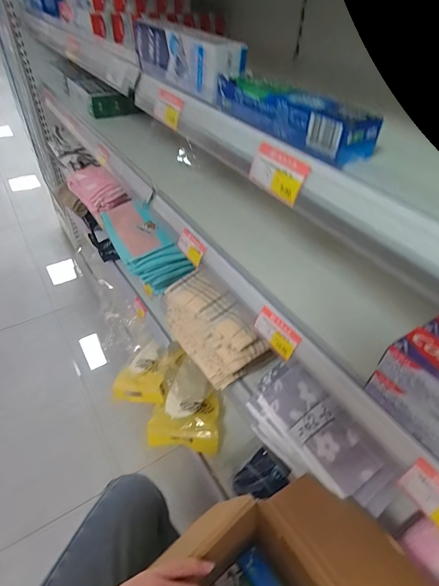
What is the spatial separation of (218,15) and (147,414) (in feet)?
3.44

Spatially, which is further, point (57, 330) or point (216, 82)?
point (57, 330)

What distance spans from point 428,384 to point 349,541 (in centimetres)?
22.6

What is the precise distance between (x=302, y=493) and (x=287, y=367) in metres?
0.17

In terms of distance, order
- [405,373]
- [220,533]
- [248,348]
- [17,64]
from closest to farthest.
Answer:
[405,373]
[220,533]
[248,348]
[17,64]

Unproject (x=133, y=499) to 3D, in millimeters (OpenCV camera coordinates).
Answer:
(-137, 326, 561)

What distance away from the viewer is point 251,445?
0.94 metres

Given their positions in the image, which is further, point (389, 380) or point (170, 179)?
point (170, 179)

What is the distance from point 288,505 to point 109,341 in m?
0.94

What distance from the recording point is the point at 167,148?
0.85 m

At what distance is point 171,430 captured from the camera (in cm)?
101.5

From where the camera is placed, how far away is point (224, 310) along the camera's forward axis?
58.2 cm

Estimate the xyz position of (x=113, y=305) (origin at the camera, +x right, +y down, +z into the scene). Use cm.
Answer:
(-38.0, 4.6, 127.2)

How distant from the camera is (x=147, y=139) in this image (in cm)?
84.1

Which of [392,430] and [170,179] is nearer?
[392,430]

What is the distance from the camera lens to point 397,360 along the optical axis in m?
0.32

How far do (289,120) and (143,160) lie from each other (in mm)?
610

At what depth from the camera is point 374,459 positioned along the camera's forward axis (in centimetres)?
43.4

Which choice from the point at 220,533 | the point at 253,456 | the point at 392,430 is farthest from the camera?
the point at 253,456

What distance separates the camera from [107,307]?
50.02 inches

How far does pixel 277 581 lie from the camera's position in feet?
1.60

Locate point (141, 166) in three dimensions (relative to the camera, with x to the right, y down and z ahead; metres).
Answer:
(-0.189, -0.305, 0.858)

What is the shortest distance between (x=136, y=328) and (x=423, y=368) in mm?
1045
